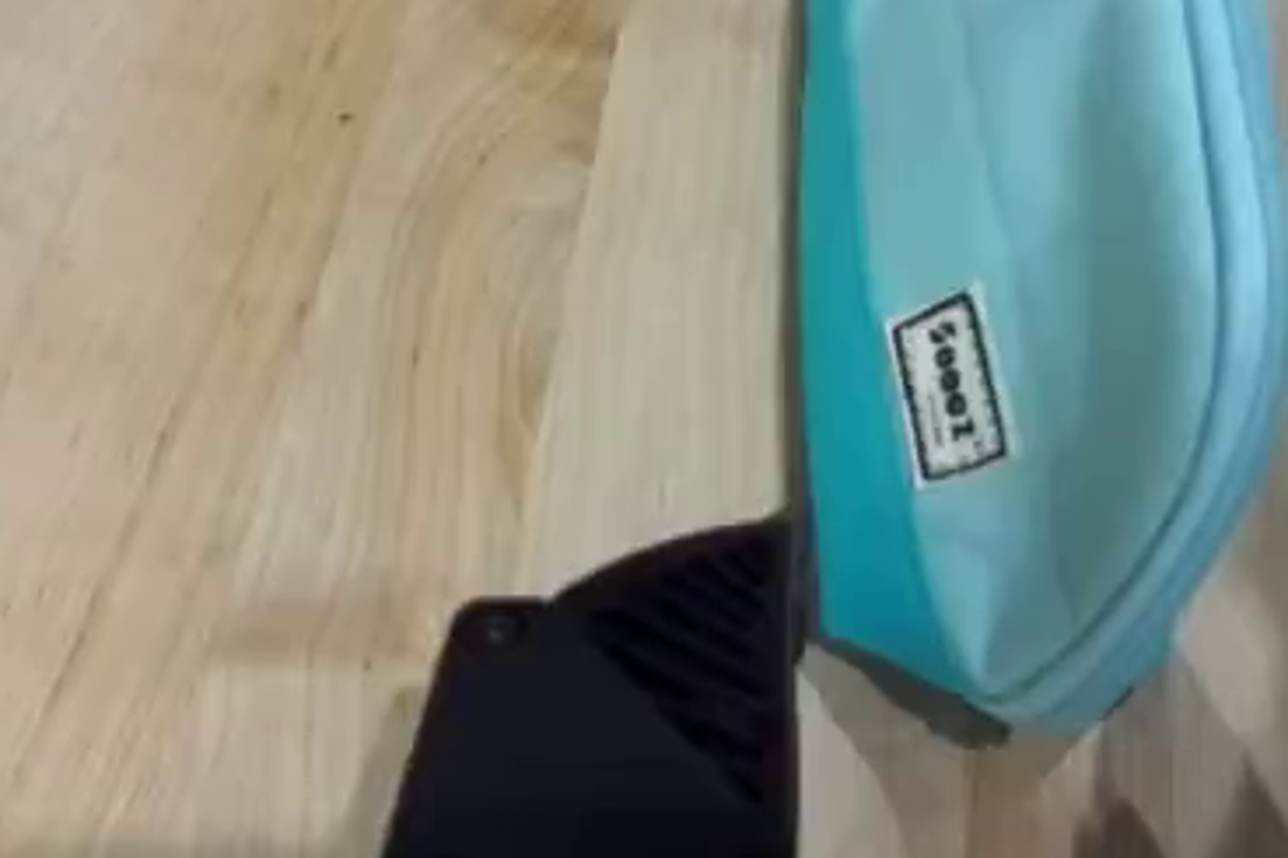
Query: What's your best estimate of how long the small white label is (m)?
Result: It's about 0.032 m long.
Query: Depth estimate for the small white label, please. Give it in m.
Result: Depth: 0.230 m.
